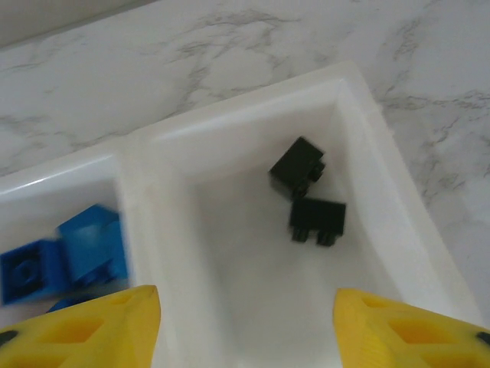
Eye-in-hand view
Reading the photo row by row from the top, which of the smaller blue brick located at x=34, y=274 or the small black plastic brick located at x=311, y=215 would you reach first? the small black plastic brick
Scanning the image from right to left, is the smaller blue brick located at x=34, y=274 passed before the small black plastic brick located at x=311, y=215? no
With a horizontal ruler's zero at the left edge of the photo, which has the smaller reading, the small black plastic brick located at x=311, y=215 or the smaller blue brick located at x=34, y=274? the smaller blue brick
